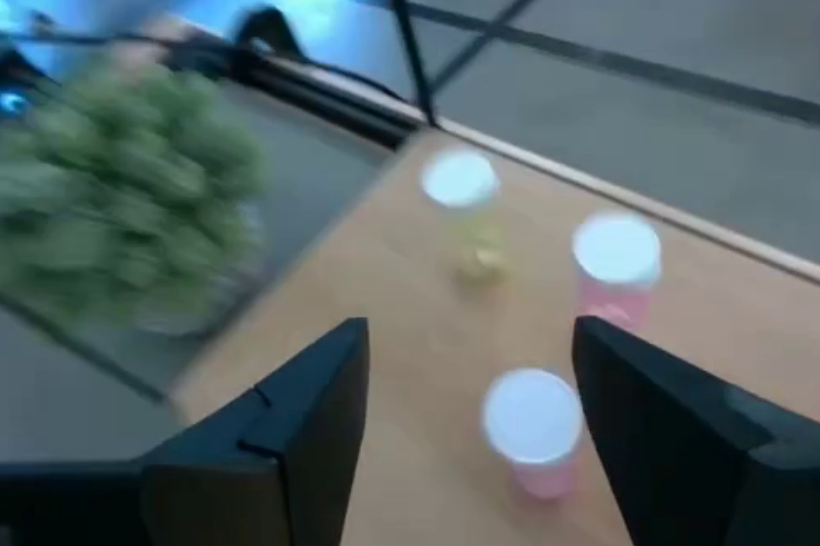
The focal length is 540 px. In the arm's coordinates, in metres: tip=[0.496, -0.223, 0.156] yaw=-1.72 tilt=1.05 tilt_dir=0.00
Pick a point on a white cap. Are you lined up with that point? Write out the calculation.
White cap: at (533, 418)
Where the gripper would land if lowered straight down: (512, 435)
Error right in the picture ≈ 0.005 m
Error up in the picture ≈ 0.004 m
Picture right, in the arm's axes = (cos(yaw), sin(yaw)) = (cos(-1.72), sin(-1.72)) = (-0.149, -0.989)
Picture up, in the arm's axes = (-sin(yaw), cos(yaw)) = (0.989, -0.149)
Move = error right × picture right + error up × picture up = 0.005 × (-0.149, -0.989) + 0.004 × (0.989, -0.149) = (0.003, -0.006) m
Target = tip + move = (0.496, -0.223) + (0.003, -0.006) = (0.499, -0.229) m
Distance to move = √(0.003² + (-0.006)²) = 0.007 m
Lined up (within 0.02 m)? 0.007 < 0.02, so yes
